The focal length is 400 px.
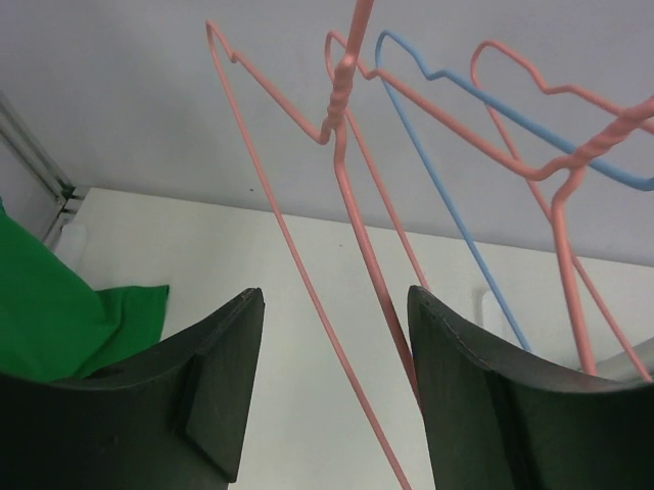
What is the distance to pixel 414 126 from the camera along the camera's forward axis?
1.633 ft

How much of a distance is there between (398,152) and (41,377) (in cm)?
50.7

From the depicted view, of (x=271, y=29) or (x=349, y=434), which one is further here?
(x=349, y=434)

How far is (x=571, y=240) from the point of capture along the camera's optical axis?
2.159ft

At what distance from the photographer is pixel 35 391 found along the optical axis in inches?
1.64

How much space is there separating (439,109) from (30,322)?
20.16 inches

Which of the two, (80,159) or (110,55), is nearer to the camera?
(110,55)

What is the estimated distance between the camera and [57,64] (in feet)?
1.607

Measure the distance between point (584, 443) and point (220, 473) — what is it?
8.1 cm

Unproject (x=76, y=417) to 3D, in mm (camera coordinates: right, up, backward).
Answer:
(-31, -21, -48)

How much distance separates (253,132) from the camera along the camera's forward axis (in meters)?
0.544

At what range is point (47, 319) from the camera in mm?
458

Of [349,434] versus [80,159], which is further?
[80,159]

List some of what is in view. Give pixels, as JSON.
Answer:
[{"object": "salmon-pink hanger", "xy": [324, 317]}]

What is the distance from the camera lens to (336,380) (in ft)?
1.779

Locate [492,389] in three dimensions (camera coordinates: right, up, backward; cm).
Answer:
(2.7, -2.5, -6.8)

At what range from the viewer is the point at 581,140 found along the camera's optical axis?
1.580ft

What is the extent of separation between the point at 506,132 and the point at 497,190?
0.128 meters
